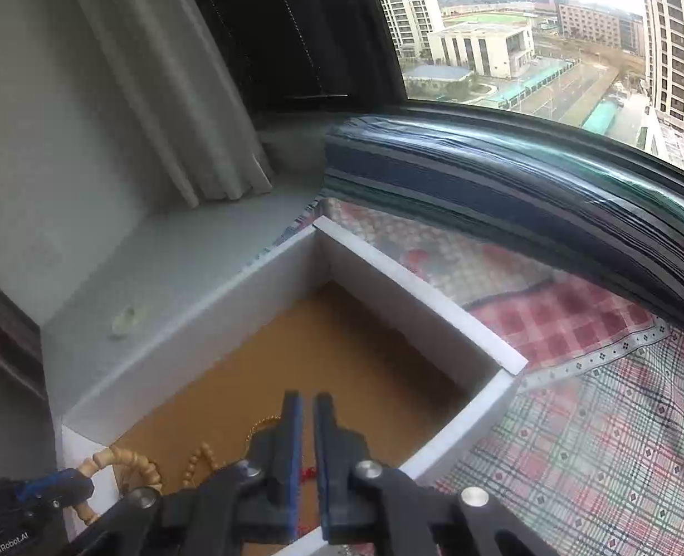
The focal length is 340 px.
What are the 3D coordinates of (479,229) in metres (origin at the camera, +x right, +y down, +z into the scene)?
(0.201, -0.072, 0.467)

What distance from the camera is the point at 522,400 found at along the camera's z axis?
305 mm

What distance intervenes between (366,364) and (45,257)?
0.903 meters

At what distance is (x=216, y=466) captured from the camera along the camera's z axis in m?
0.327

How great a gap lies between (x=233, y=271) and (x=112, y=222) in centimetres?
53.2

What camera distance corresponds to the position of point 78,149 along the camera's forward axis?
0.661 meters

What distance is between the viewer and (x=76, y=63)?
21.68 inches

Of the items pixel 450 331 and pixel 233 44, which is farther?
pixel 233 44

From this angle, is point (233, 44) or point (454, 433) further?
point (233, 44)

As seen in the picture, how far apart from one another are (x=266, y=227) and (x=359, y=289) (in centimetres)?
29.8

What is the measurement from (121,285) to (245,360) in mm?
471

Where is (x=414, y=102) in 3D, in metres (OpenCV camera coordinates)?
(0.141, -0.328, 0.570)

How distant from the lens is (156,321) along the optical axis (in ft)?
1.814

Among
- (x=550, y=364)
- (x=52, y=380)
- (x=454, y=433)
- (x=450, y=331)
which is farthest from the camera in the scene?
(x=52, y=380)

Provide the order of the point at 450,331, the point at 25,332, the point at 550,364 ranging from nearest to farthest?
the point at 450,331, the point at 550,364, the point at 25,332

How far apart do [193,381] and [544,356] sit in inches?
17.57

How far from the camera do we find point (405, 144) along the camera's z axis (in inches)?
19.59

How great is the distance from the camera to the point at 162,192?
35.25 inches

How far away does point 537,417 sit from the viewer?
287mm

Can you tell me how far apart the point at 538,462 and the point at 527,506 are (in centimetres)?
4.5

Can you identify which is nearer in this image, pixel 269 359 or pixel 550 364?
pixel 550 364

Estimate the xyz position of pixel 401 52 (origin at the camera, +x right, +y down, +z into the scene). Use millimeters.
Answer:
(120, -415, 525)

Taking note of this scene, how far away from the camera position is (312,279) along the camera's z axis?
1.537ft
